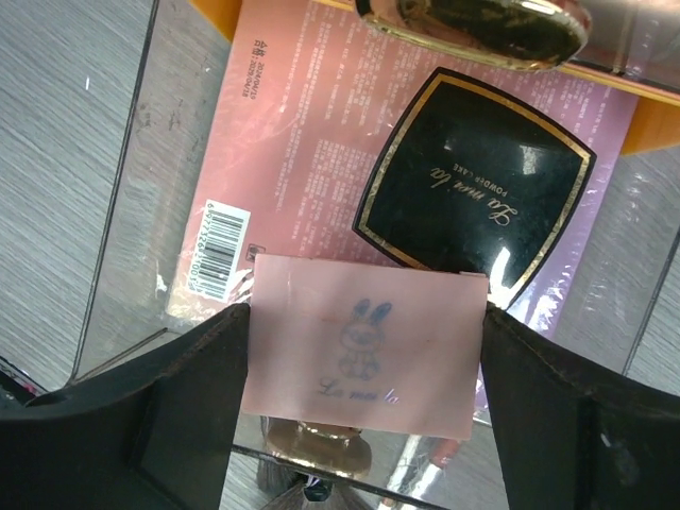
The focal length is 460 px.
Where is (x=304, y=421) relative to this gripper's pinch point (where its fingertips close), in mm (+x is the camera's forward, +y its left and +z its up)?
(-5, 19, -32)

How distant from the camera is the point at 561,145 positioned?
14.5cm

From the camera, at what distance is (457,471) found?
27.4 centimetres

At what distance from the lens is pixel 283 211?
17.4cm

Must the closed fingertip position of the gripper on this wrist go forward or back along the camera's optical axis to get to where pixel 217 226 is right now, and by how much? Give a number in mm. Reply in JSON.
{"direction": "forward", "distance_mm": 30}

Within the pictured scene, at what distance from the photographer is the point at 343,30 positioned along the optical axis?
0.541ft

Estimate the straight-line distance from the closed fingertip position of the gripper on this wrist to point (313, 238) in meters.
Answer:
0.039

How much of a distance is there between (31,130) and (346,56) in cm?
21.4

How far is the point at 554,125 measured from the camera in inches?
5.72

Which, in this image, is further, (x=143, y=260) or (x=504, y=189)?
(x=143, y=260)

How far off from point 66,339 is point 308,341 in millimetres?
218

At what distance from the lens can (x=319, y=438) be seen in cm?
15.7

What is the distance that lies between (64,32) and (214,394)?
0.844ft

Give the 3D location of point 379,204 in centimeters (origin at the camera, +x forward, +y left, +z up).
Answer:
(15.5, -1.4, 1.7)

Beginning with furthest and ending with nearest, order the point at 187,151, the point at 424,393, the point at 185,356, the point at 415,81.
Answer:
the point at 187,151
the point at 415,81
the point at 424,393
the point at 185,356

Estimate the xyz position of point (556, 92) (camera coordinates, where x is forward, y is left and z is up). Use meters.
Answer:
(0.158, -0.077, 0.057)

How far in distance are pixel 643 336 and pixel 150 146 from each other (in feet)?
1.009

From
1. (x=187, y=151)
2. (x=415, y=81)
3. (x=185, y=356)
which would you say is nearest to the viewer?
(x=185, y=356)

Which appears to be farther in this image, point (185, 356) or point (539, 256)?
point (539, 256)

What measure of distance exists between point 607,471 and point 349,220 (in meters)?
0.120

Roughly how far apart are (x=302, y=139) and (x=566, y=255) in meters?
0.107

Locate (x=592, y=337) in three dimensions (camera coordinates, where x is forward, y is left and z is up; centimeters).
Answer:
(25.7, -14.8, -4.8)

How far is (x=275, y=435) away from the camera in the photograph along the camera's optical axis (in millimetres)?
157

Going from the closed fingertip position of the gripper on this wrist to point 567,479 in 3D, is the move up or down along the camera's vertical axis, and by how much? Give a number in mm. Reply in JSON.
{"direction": "down", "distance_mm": 21}

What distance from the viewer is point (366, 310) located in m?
0.138

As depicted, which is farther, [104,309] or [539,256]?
[104,309]

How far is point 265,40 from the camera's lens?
0.171m
